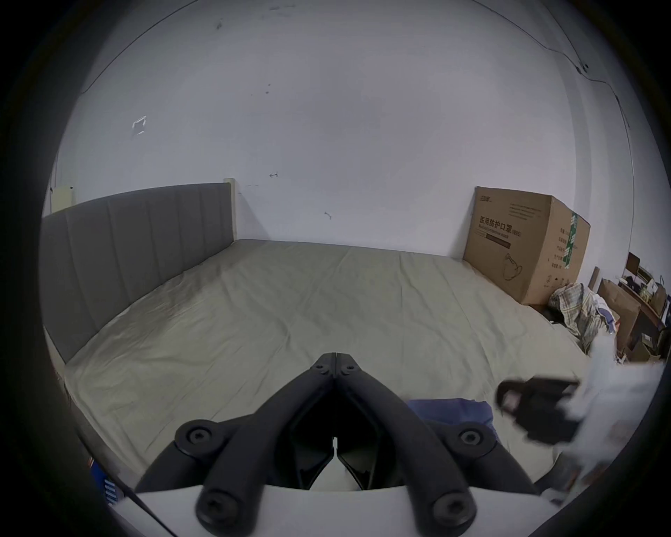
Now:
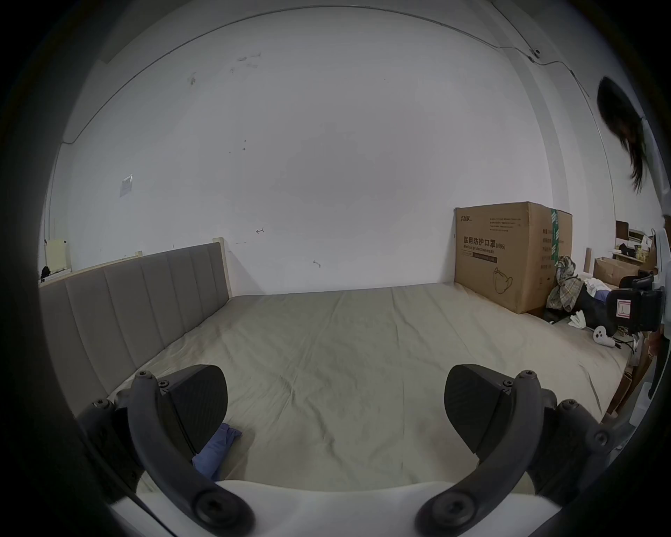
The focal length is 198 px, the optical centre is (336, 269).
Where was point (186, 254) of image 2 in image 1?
[194, 190]
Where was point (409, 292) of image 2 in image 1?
[417, 259]
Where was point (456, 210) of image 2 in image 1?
[477, 188]
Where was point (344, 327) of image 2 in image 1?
[348, 279]
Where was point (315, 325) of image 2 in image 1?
[318, 274]
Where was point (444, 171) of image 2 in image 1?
[472, 147]
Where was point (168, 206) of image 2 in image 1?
[181, 145]
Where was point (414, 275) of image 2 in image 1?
[424, 244]
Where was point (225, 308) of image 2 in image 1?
[229, 249]
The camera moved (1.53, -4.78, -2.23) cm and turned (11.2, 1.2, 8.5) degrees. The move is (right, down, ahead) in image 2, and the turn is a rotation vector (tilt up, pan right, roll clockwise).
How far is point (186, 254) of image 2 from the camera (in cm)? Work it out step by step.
Match in image 1: (194, 190)
Lens distortion: too large to triangulate
Depth ≈ 74.5 cm
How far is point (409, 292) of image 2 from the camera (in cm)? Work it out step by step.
Match in image 1: (417, 259)
Lens distortion: small
Without the rotation = (417, 259) rotated by (-11.2, -1.2, -8.5) degrees = (413, 286)
Parallax in y = 286 − 292 = -6 px, too small to triangulate
Depth ≈ 105.1 cm
